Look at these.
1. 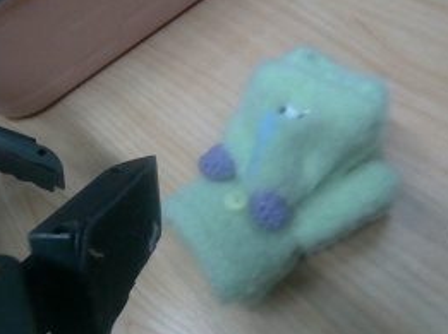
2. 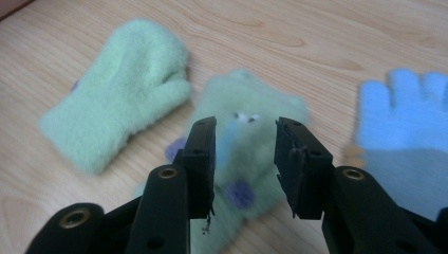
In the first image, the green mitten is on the right.
